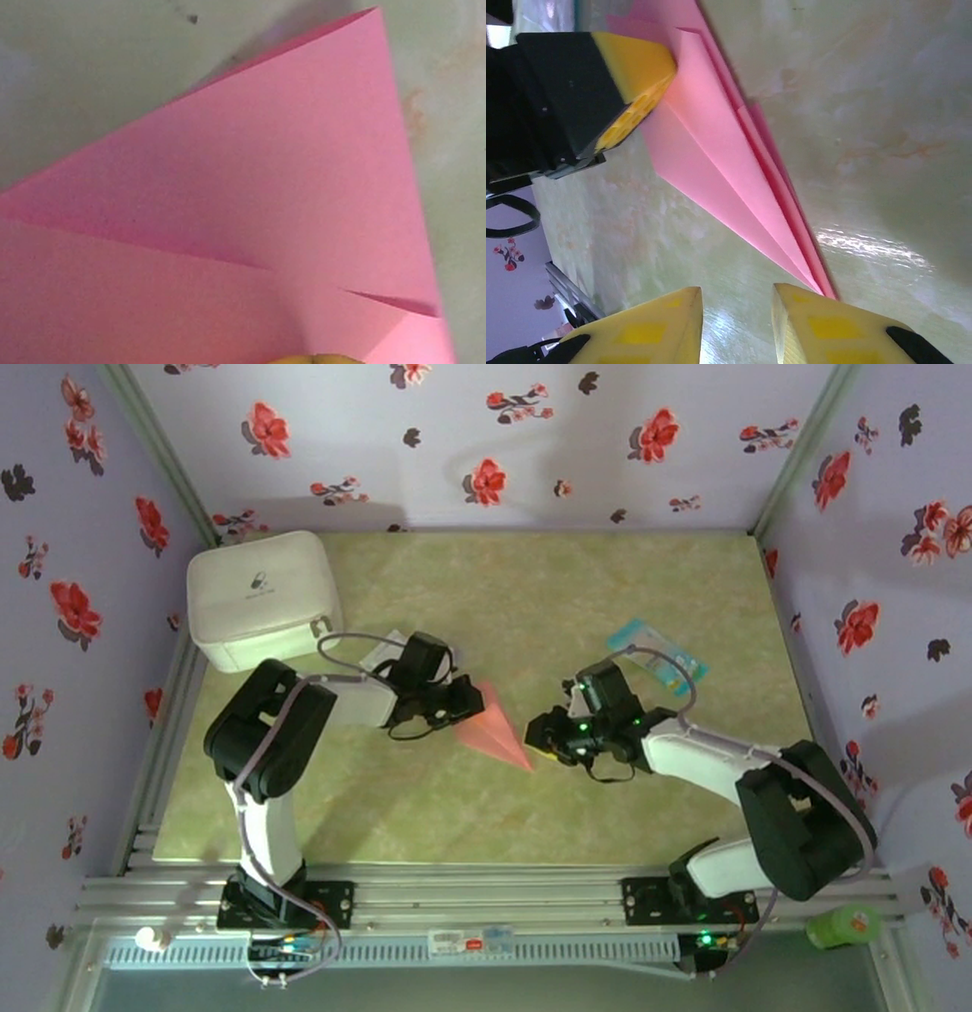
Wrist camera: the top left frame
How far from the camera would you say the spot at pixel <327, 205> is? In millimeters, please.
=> 88 millimeters
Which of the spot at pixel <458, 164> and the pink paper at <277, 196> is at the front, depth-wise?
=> the pink paper at <277, 196>
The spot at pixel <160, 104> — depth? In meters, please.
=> 0.072 meters
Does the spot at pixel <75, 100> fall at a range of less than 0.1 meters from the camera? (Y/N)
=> Y
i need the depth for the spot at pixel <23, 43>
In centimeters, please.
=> 6.2 centimeters
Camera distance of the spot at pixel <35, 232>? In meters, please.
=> 0.065 meters
